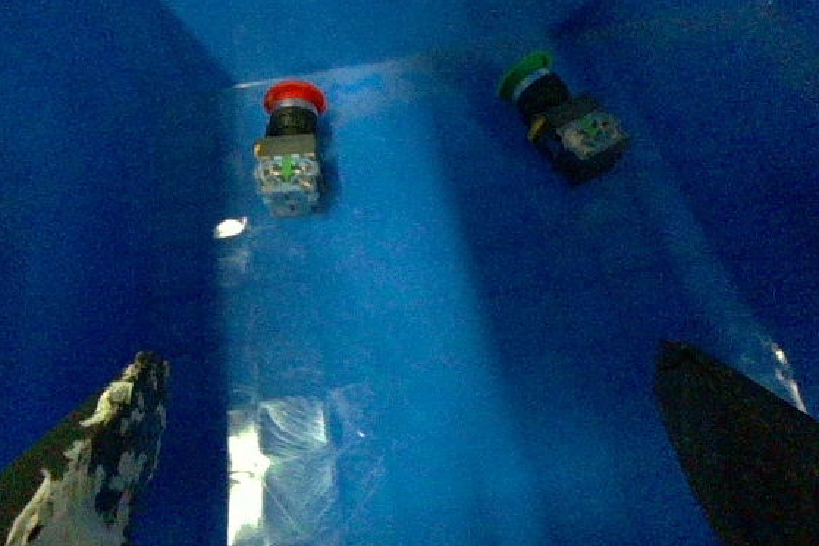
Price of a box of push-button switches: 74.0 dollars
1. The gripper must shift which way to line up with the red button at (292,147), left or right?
Left, as far as I can tell.
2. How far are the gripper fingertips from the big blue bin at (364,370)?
The fingertips are 19 cm from the big blue bin at (364,370).
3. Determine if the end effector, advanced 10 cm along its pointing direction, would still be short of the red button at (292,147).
Yes
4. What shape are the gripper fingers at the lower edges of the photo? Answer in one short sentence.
They are tapered, narrowing towards their tips.
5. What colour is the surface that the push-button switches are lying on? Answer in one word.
Blue
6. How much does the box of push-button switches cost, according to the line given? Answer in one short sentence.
The box costs 74.0 dollars.
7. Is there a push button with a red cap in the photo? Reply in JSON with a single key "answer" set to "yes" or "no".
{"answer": "yes"}
